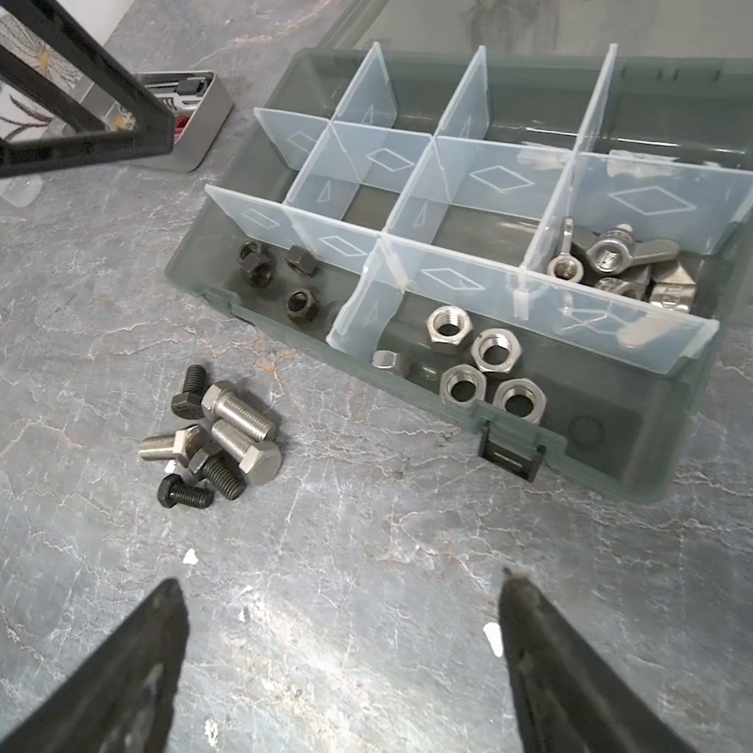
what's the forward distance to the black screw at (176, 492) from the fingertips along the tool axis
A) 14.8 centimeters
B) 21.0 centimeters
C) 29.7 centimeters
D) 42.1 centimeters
A) 14.8 centimeters
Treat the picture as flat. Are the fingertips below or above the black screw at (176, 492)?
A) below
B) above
A) below
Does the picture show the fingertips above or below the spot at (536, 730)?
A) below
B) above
B) above
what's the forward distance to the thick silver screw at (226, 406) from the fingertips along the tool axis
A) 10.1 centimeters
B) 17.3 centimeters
B) 17.3 centimeters
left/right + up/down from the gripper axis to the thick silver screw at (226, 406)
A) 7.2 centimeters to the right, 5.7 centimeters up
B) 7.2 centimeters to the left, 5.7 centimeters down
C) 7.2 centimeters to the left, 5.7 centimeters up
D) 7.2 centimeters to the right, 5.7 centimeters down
B) 7.2 centimeters to the left, 5.7 centimeters down
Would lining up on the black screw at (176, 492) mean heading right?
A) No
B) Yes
A) No
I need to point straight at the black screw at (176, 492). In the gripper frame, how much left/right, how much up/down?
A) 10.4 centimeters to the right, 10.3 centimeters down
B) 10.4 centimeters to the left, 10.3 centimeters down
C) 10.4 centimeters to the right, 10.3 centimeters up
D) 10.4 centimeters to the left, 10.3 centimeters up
B) 10.4 centimeters to the left, 10.3 centimeters down
